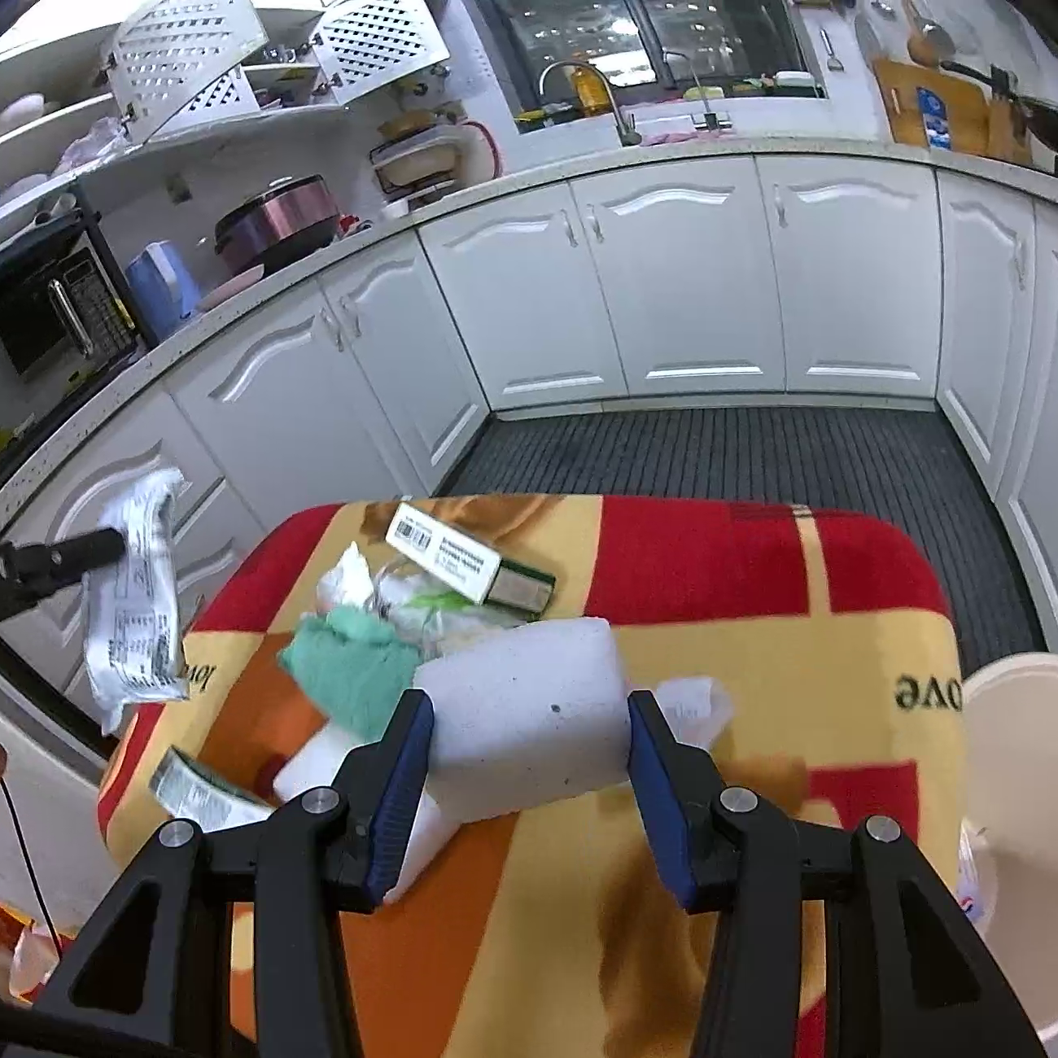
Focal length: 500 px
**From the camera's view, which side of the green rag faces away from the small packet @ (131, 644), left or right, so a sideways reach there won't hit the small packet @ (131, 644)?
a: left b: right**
b

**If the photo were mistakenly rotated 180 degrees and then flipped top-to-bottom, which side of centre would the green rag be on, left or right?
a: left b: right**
b

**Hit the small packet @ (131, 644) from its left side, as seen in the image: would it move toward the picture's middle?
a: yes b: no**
a

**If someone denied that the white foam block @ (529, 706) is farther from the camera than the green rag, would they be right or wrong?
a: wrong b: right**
b

